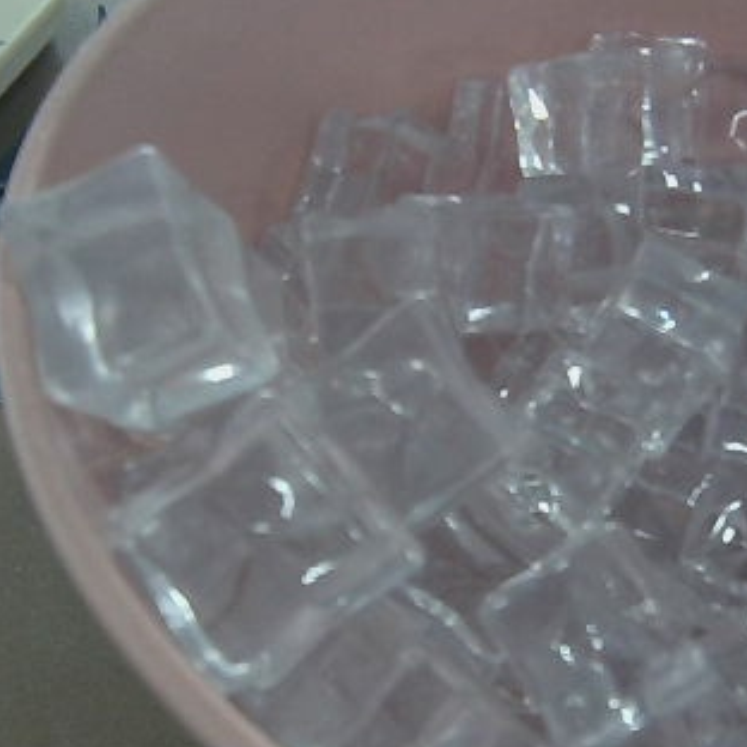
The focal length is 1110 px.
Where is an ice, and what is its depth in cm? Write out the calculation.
Location: (149, 338)
Edges: (84, 175), (186, 418)
Span in pixels = √((186 - 84)² + (418 - 175)²) = 264 px
Actual span ≈ 3.3 cm
Distance = focal length × actual span / span in pixels = 1110 × 3.3 / 264 = 13.9 cm
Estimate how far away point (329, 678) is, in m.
0.13
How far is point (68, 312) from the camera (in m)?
0.13
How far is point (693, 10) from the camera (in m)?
0.22
